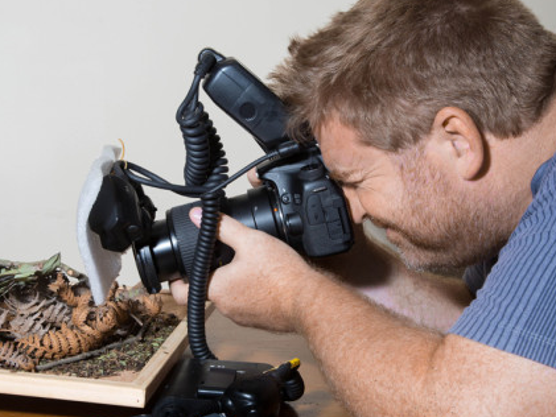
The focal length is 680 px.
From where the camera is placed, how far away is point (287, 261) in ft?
2.81

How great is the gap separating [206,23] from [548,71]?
1208 millimetres

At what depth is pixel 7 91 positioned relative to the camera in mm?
1895

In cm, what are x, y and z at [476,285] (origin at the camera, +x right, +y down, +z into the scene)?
(34, 13, 119)

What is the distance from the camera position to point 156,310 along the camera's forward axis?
983 millimetres

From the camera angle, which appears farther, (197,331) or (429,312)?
(429,312)

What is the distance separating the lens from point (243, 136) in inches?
75.8

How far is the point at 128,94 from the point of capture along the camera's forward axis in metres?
1.91

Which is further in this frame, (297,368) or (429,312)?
(429,312)

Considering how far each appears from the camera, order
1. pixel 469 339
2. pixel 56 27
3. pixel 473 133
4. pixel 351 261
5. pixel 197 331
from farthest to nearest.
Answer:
pixel 56 27
pixel 351 261
pixel 197 331
pixel 473 133
pixel 469 339

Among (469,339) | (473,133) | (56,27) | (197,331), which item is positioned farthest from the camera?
(56,27)

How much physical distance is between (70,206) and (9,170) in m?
0.21

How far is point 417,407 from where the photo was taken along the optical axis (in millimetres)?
640

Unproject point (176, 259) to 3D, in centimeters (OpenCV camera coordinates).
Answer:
(-14, 7, 91)

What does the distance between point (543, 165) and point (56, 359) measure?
623mm

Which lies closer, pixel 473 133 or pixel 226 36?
pixel 473 133

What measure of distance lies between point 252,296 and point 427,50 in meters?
0.37

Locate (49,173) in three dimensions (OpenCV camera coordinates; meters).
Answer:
(-0.68, -0.10, 1.96)

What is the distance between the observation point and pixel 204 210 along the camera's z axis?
2.87 ft

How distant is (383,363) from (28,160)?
5.07 ft

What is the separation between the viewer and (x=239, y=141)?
1.93 m

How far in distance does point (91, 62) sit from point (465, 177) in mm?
1360

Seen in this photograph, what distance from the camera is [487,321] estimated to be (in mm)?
613
